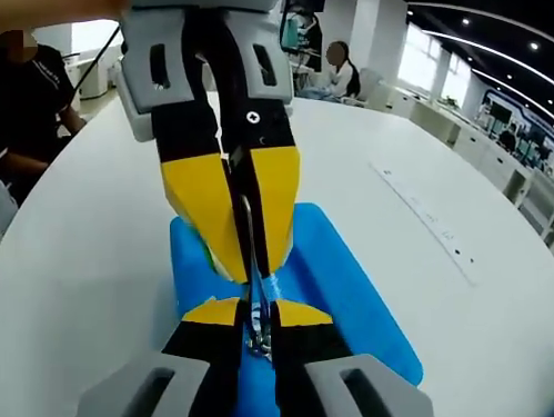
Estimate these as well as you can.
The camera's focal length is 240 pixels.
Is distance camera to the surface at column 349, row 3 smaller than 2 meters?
Nope

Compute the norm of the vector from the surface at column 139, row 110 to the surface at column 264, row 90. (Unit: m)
0.051

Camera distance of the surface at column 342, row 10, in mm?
3128

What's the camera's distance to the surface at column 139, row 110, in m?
0.068

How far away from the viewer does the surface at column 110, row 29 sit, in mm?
2316

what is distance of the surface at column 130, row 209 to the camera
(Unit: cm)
22.4

